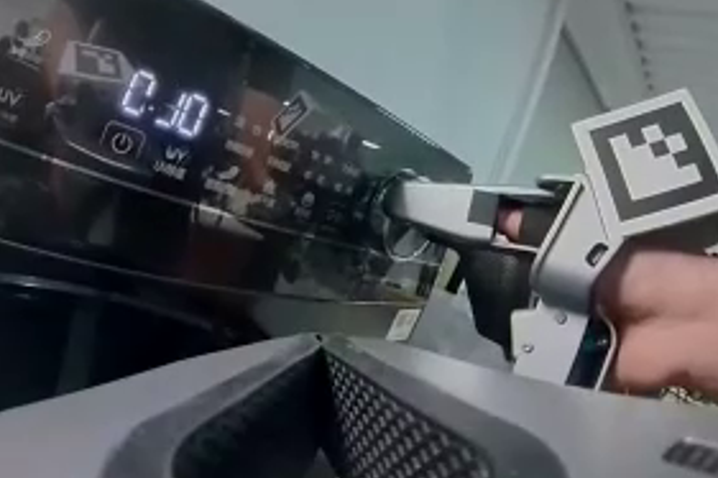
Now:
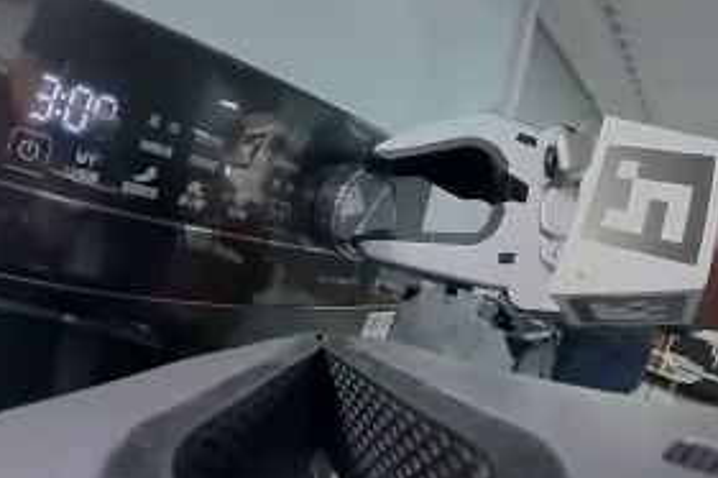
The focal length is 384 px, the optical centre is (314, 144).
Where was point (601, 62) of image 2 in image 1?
[621, 77]
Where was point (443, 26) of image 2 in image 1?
[470, 28]
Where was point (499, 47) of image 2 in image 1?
[523, 53]
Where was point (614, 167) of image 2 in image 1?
moved
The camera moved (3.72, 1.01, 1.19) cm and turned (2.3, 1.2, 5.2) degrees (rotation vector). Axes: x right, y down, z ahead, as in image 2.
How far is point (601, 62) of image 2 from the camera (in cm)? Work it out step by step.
Match in image 1: (621, 77)
Lens distortion: too large to triangulate
Estimated depth ≈ 274.3 cm
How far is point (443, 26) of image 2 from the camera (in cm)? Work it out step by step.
Match in image 1: (470, 28)
Lens distortion: too large to triangulate
Estimated depth ≈ 150.8 cm
